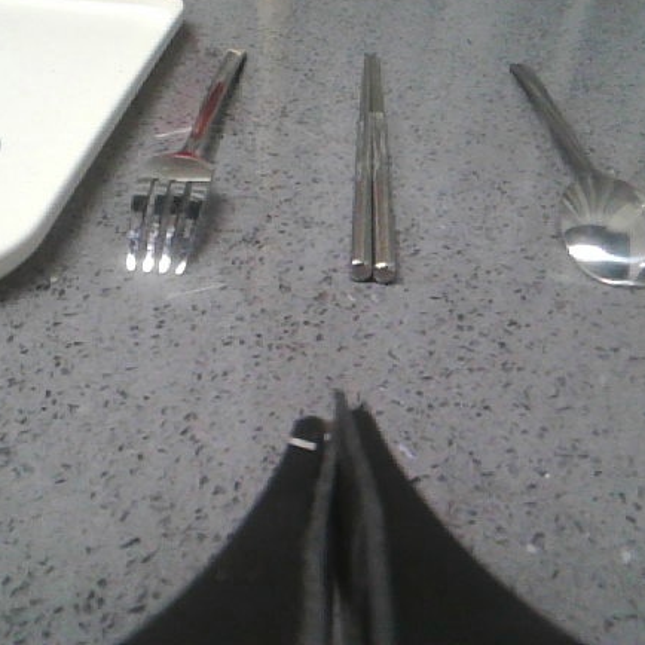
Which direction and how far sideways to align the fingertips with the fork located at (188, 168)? Left 4.9 centimetres.
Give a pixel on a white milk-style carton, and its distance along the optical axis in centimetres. No white milk-style carton visible.
